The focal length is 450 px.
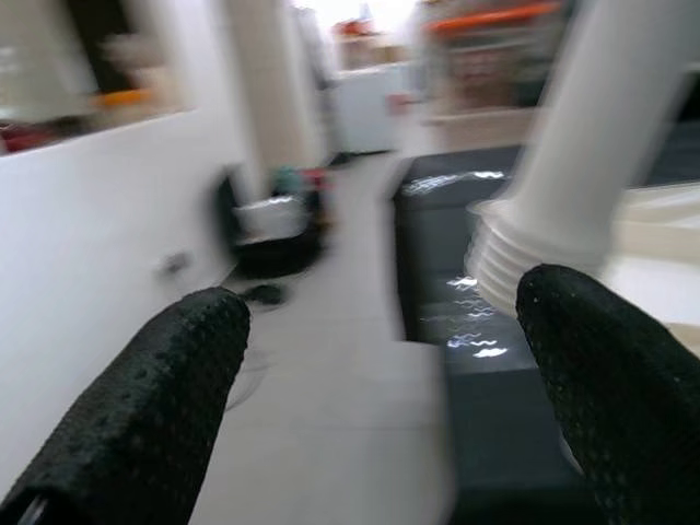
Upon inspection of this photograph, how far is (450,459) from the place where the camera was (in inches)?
11.11

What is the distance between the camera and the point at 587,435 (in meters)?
0.075

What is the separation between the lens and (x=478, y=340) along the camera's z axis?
14.90 inches

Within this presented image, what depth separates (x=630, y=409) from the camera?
66 millimetres

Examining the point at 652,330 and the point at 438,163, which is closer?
the point at 652,330

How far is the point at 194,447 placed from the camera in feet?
0.228

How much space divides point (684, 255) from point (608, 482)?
1.377 ft

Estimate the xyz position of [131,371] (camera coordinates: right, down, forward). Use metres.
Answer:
(-0.033, 0.016, 0.066)

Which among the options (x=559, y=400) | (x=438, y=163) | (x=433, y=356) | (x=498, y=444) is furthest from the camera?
(x=438, y=163)

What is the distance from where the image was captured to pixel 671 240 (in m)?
0.421

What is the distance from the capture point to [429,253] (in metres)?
0.541

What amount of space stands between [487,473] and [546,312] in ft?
0.712

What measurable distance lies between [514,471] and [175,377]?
254 millimetres

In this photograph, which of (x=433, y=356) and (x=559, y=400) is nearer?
(x=559, y=400)

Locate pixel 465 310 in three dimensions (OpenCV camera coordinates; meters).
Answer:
(0.105, 0.045, 0.422)

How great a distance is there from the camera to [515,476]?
10.22 inches

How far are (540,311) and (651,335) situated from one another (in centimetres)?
2.1

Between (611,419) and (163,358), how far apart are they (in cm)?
7.1

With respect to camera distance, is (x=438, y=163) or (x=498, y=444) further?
(x=438, y=163)

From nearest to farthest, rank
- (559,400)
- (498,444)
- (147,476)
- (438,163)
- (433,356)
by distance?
(147,476) → (559,400) → (498,444) → (433,356) → (438,163)

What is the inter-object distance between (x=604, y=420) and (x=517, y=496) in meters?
0.214

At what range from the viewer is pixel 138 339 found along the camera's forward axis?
75 mm

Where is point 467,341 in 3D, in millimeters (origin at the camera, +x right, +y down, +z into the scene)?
(96, 68, 380)
